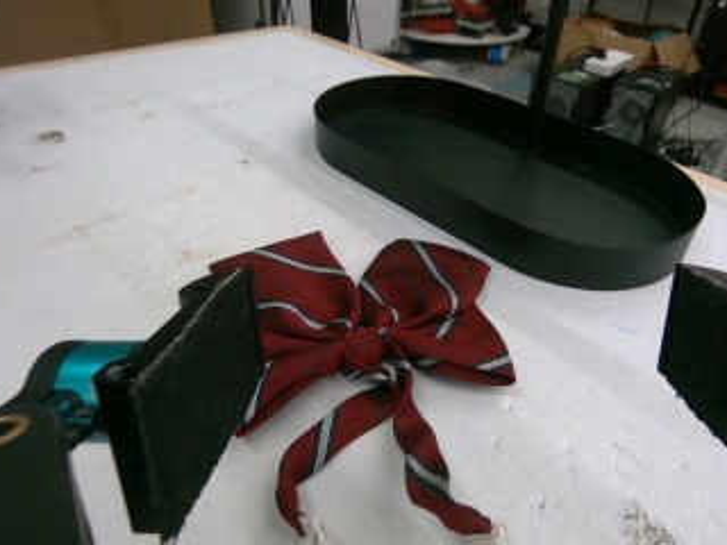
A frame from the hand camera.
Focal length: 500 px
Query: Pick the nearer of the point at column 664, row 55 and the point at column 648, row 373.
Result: The point at column 648, row 373.
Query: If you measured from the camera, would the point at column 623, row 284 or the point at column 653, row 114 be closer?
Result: The point at column 623, row 284.
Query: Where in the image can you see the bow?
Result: column 371, row 330
